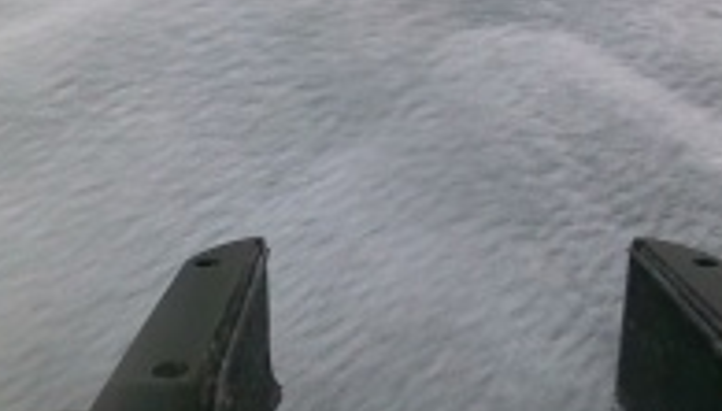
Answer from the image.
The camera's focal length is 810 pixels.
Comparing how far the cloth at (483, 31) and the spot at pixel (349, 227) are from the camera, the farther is the cloth at (483, 31).
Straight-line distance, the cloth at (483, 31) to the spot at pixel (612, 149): 4.2 centimeters.
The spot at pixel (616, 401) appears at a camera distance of 11.2 centimeters.
